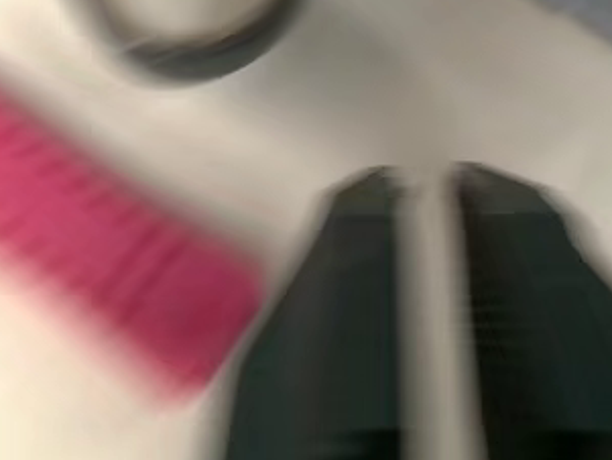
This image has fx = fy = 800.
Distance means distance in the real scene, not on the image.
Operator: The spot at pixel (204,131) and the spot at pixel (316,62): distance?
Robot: 2.3 centimetres.
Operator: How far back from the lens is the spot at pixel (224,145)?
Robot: 13.7 centimetres.
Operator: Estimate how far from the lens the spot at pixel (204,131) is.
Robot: 13.7 centimetres.
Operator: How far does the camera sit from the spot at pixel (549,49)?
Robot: 14.3 centimetres.
